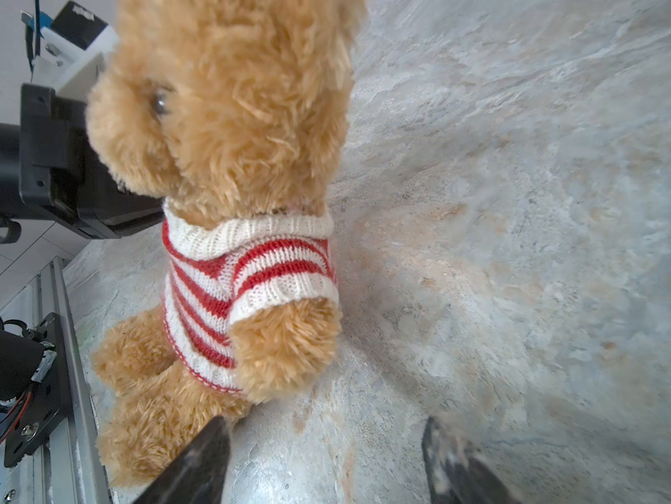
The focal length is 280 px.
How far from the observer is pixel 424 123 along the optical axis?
30.2 cm

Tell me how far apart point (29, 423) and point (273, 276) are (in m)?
0.372

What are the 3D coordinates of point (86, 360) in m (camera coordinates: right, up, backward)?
(-0.294, -0.119, -0.310)

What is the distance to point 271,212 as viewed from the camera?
0.115 metres

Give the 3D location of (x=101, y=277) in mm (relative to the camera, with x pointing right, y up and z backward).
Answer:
(-356, -36, -410)

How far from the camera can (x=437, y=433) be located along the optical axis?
0.264 ft

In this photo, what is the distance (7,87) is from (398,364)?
699 millimetres

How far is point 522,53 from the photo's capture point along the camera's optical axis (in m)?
0.303

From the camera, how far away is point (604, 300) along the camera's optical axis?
0.512ft

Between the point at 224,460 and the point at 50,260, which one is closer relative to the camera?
the point at 224,460

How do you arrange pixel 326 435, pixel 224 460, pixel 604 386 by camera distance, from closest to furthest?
pixel 224 460 → pixel 604 386 → pixel 326 435

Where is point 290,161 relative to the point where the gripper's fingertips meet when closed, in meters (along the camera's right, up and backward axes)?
(-0.011, 0.087, -0.015)

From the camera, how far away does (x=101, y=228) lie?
196 millimetres

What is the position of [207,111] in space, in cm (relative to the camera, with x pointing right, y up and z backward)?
(-4.1, 4.2, -9.2)

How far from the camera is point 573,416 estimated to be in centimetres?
13.4

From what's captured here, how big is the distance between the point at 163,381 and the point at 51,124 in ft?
0.512

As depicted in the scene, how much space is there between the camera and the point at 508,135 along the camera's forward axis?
0.815 ft

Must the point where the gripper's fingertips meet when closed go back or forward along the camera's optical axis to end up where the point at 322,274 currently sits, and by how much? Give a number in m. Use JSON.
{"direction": "forward", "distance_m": 0.026}

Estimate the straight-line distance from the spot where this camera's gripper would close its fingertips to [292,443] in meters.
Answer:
0.103

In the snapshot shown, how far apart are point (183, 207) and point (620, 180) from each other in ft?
0.828

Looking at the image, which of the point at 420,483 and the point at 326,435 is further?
the point at 326,435

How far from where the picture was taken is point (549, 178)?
21.1 cm

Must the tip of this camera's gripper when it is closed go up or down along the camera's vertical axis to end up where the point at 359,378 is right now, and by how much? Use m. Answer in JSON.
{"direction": "down", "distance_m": 0.021}

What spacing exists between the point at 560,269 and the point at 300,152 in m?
0.166

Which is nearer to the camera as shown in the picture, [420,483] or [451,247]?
[420,483]

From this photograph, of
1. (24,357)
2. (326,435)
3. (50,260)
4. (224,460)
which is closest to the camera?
(224,460)
